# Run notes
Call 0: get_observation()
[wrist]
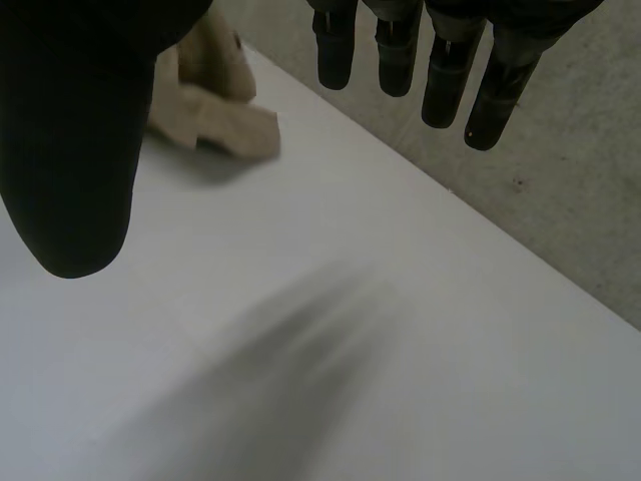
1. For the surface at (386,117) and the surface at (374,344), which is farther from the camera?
surface at (386,117)
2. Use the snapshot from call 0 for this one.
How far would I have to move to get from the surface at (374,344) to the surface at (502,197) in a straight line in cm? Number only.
42.6
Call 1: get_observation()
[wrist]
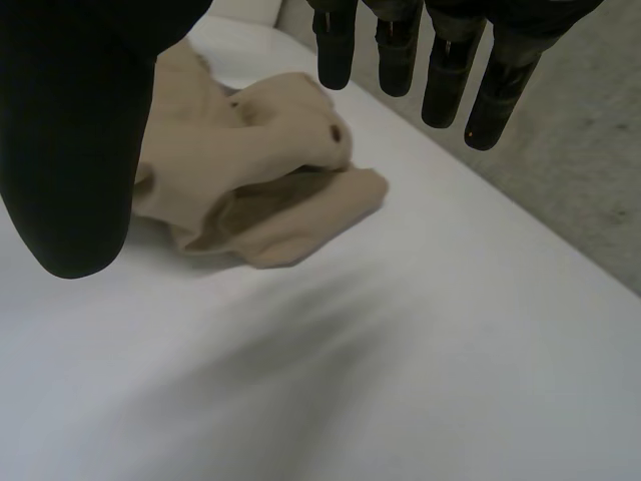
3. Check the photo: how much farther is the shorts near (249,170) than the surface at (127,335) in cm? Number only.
5.0
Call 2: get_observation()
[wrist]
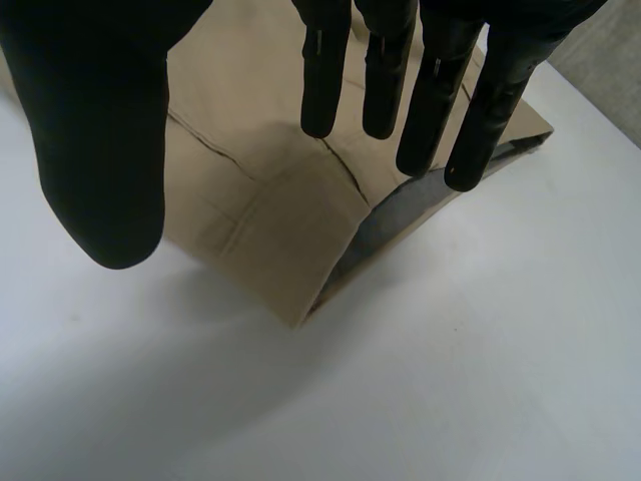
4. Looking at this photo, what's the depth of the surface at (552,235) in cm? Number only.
30.7
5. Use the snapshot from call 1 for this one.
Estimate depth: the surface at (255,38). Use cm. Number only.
77.0
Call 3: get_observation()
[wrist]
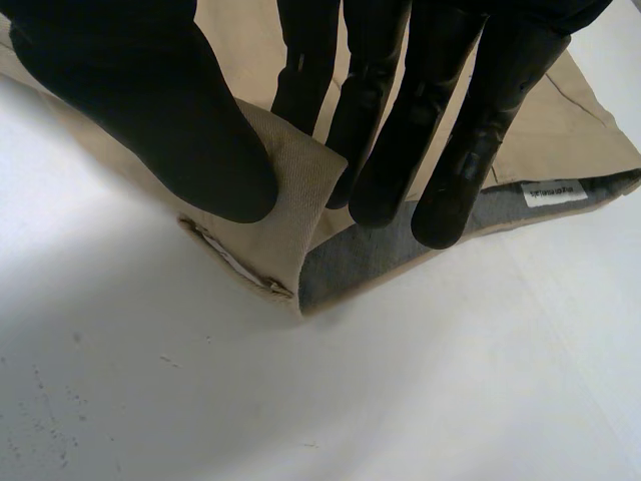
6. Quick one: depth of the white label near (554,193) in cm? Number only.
28.7
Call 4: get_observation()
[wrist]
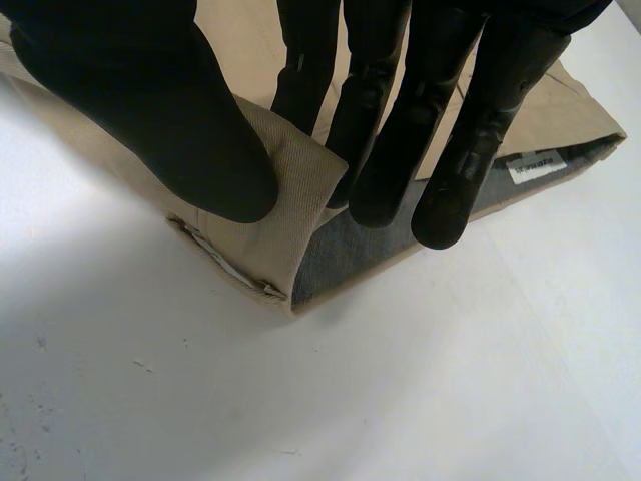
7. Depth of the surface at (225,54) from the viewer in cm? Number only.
20.9
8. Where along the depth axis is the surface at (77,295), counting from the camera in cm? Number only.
14.0
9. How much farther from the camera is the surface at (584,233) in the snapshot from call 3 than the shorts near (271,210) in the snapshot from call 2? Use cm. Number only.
9.0
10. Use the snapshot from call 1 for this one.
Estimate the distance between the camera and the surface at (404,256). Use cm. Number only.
38.6
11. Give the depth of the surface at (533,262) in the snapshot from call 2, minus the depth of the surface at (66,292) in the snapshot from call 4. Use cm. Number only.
13.7
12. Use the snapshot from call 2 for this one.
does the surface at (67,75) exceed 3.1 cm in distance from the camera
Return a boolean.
True
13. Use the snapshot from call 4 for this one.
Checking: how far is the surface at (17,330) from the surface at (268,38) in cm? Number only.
18.8
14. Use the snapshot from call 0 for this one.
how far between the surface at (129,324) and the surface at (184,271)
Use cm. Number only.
6.2
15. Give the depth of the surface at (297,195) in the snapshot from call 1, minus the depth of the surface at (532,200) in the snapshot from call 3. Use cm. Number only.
7.9
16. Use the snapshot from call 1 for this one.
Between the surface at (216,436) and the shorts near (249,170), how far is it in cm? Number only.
16.5
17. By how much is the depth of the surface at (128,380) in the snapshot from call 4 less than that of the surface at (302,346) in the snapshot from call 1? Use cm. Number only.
12.6
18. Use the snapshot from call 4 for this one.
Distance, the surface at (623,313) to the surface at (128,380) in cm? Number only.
31.4
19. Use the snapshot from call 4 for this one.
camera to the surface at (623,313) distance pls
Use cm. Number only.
27.5
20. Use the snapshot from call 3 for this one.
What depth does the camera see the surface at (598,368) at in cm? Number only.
24.2
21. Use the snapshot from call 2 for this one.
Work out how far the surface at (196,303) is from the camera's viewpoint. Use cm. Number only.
16.4
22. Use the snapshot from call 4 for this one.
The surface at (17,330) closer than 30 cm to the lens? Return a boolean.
True
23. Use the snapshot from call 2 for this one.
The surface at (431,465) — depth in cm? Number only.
16.2
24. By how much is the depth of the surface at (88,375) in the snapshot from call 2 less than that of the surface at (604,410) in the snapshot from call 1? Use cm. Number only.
19.8
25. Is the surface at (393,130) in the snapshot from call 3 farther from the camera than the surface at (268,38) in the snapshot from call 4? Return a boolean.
False
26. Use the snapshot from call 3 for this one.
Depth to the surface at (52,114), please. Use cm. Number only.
16.5
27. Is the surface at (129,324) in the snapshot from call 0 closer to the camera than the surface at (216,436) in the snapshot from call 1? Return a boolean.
False
